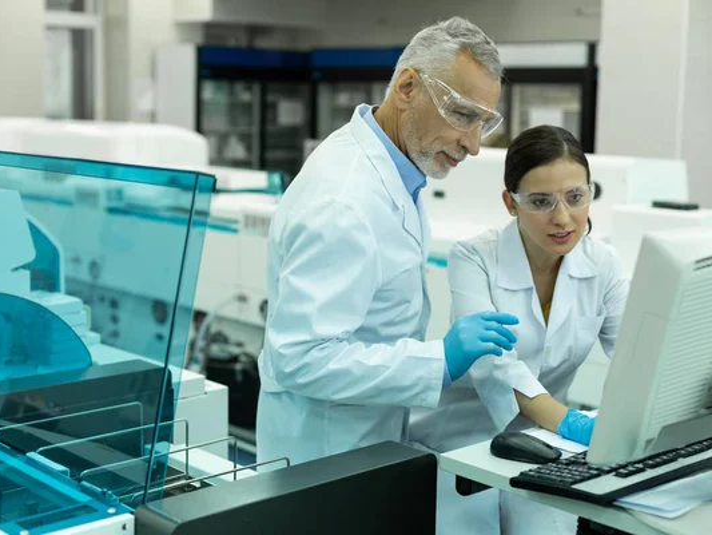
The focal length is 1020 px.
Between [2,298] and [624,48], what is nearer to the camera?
[2,298]

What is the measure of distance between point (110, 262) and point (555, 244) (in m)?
0.85

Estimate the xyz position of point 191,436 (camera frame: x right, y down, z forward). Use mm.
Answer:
(-384, 395, 2378)

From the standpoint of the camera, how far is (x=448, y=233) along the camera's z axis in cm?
382

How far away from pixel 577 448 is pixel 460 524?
1.57 feet

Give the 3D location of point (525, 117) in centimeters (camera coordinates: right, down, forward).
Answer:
(126, -111, 754)

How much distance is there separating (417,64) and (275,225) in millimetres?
392

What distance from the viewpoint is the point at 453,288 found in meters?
2.00

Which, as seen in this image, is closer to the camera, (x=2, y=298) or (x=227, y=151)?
(x=2, y=298)

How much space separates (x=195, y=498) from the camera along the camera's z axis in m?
1.35

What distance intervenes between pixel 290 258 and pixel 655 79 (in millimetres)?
3704

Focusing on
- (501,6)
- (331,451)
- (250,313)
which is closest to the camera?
(331,451)

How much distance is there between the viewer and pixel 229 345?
4.66 meters

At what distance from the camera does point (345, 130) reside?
6.47 ft

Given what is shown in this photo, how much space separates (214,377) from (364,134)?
2.65 meters

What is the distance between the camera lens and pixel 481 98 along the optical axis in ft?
6.04

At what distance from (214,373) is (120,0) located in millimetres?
5133

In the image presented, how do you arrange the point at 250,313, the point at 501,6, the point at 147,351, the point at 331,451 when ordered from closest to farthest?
1. the point at 147,351
2. the point at 331,451
3. the point at 250,313
4. the point at 501,6

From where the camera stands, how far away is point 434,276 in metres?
3.74

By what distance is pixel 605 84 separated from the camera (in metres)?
5.13

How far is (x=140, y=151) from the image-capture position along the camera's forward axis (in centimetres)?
504

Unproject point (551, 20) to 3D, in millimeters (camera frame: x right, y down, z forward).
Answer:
(1538, -1944, 8026)

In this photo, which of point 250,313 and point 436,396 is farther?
point 250,313
